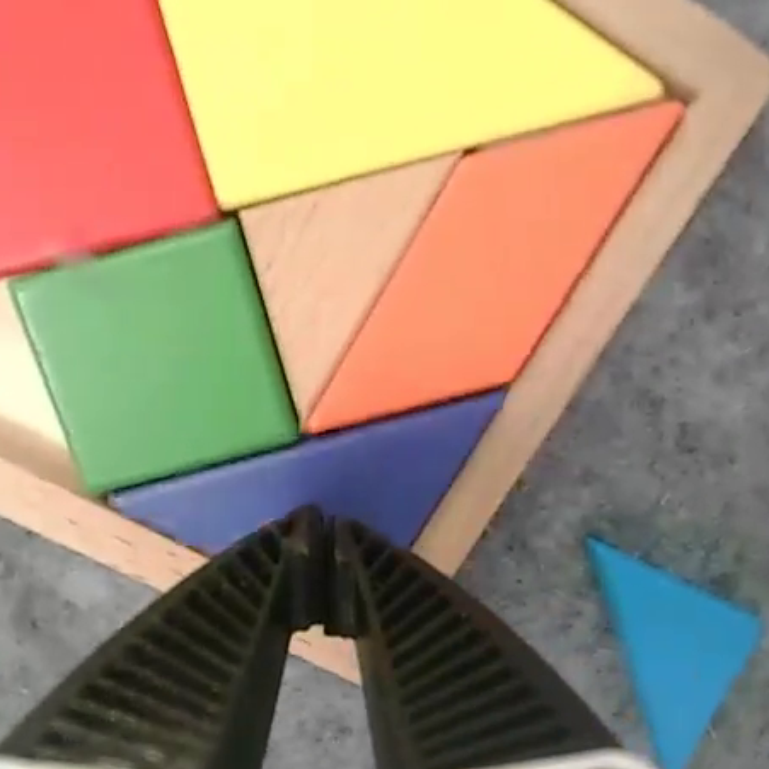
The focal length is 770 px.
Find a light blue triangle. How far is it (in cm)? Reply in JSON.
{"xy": [676, 640], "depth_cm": 13.7}
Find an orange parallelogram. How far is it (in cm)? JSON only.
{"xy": [503, 256], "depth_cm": 11.9}
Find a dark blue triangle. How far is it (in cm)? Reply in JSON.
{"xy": [314, 478], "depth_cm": 12.5}
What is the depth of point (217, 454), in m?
0.122
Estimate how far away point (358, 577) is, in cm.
11.0
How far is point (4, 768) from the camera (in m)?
0.071
